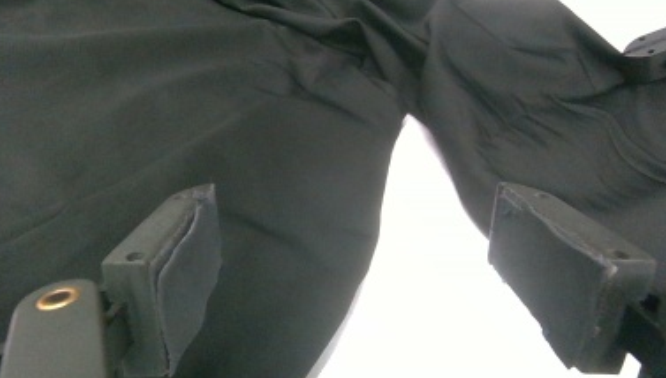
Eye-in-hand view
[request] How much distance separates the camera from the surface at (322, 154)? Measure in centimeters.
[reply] The camera sees the surface at (322, 154) at a depth of 17.2 cm.
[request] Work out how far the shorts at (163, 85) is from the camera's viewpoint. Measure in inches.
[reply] Measured from the camera, the shorts at (163, 85) is 6.9 in away.
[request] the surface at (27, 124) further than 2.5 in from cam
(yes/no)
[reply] Yes.
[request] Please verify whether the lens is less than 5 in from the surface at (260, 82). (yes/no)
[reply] No.
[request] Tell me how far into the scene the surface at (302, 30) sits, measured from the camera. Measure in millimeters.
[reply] The surface at (302, 30) sits 206 mm from the camera.
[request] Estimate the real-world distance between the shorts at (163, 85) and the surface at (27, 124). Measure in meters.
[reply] The vector from the shorts at (163, 85) to the surface at (27, 124) has a length of 0.056 m.
